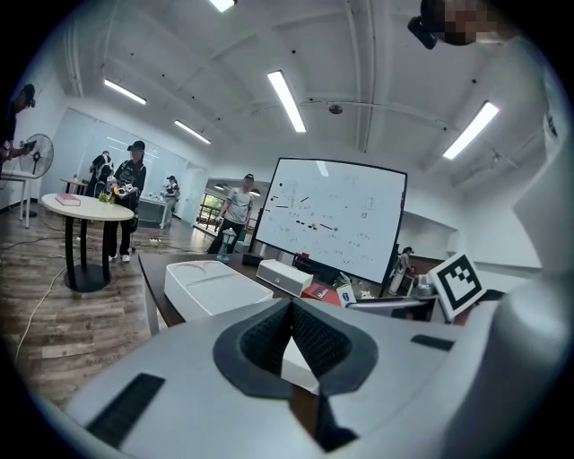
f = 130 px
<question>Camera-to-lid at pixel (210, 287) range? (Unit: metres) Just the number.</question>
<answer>0.29</answer>
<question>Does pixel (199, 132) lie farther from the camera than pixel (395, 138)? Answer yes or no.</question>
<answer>yes</answer>
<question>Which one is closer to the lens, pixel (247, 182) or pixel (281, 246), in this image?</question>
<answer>pixel (281, 246)</answer>
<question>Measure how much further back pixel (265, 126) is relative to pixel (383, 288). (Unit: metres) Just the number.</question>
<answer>2.42</answer>
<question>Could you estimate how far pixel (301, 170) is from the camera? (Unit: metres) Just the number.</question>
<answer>1.20</answer>
